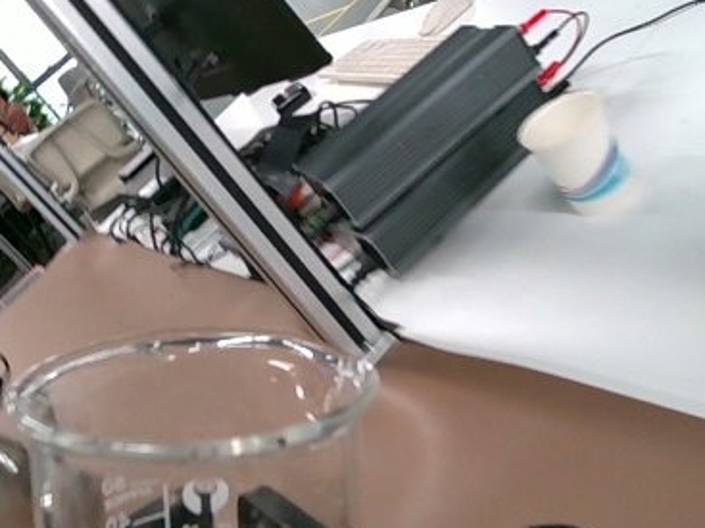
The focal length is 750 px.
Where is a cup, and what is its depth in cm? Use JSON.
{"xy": [193, 457], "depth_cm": 9.5}
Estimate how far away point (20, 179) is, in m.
1.600
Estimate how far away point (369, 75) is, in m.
1.277
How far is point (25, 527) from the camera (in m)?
0.802
